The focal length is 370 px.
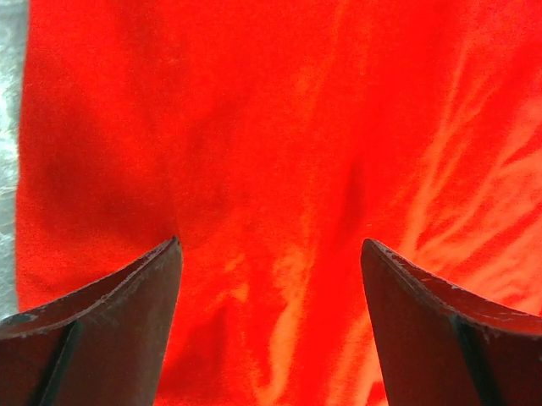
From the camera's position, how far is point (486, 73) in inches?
7.80

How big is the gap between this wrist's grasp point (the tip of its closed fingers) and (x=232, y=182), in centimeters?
3.4

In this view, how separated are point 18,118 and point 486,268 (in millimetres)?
294

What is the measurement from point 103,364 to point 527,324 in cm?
8.8

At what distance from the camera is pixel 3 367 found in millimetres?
52

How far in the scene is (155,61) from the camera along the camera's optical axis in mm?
131

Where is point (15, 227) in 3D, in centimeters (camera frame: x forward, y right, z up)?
(13.3, -9.3, -0.9)

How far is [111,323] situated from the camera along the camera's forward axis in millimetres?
85

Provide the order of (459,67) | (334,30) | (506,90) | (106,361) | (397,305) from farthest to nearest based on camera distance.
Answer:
(506,90)
(459,67)
(334,30)
(397,305)
(106,361)

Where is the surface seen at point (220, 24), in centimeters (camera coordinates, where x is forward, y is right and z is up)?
(13.6, -1.9, 6.7)

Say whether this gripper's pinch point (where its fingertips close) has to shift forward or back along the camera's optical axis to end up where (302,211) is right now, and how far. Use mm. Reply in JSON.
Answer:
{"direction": "forward", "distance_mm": 30}

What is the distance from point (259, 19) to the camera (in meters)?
0.141

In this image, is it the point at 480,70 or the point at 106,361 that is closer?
the point at 106,361

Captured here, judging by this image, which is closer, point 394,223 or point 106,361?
point 106,361

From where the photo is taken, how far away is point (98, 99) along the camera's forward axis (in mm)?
128

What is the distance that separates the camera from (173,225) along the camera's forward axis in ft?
0.505

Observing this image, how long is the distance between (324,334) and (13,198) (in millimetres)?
167

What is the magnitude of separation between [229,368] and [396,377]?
112mm

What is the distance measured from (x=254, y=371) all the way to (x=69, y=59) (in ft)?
0.564

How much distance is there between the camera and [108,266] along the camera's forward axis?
5.94 inches

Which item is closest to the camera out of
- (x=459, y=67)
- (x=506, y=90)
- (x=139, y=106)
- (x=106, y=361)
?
(x=106, y=361)

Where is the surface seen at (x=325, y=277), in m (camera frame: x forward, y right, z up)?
(0.201, 0.030, -0.041)

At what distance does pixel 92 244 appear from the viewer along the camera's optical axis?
14.4 centimetres

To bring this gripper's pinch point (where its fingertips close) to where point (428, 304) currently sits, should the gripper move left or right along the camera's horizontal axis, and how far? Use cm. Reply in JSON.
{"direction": "right", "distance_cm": 3.7}

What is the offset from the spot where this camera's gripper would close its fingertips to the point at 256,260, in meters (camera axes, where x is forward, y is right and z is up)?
(0.028, -0.007, -0.009)
